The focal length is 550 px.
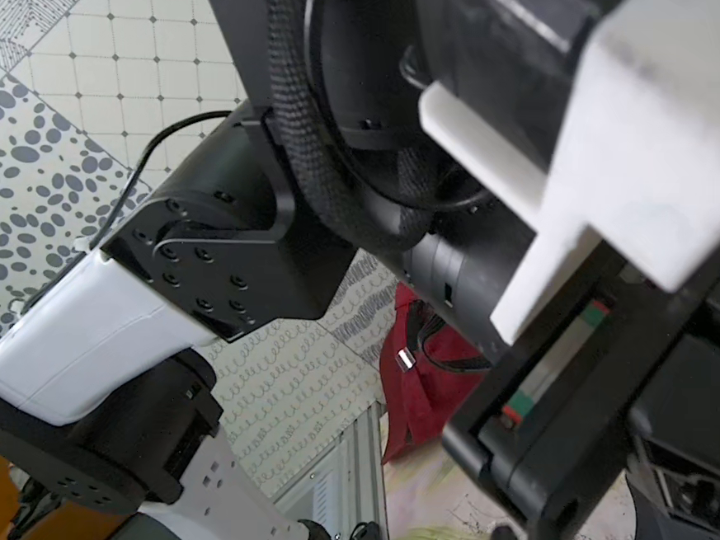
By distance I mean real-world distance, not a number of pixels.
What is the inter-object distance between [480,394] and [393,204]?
0.074 m

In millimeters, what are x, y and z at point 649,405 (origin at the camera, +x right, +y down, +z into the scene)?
(54, 24, 96)

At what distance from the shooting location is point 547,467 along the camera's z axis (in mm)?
99

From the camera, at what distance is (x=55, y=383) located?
1.132 ft

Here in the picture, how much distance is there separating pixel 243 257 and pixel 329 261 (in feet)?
0.091

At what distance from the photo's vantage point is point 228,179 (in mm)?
209

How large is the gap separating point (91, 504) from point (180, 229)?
0.257m

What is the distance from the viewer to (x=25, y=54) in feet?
2.312

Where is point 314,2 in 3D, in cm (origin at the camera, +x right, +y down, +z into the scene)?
(-0.9, -5.9, 13.6)

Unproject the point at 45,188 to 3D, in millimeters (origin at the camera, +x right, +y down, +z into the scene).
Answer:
(-347, -92, 769)

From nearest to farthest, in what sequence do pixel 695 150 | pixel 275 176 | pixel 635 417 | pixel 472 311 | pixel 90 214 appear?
pixel 695 150 → pixel 635 417 → pixel 472 311 → pixel 275 176 → pixel 90 214

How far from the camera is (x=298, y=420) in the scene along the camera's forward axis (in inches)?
36.49

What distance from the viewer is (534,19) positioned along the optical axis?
48mm

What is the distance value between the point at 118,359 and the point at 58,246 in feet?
1.800

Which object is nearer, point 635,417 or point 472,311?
point 635,417

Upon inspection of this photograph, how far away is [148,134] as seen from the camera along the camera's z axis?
2.434ft

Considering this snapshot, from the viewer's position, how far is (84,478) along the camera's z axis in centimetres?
38.2

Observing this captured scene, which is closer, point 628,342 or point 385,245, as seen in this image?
point 628,342

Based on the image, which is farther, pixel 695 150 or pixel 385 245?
pixel 385 245

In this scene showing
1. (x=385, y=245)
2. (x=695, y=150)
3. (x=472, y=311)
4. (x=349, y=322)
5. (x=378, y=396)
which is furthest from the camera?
(x=378, y=396)

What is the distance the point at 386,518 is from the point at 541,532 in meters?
0.678

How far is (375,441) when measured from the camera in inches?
33.45

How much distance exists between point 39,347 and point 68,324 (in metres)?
0.033
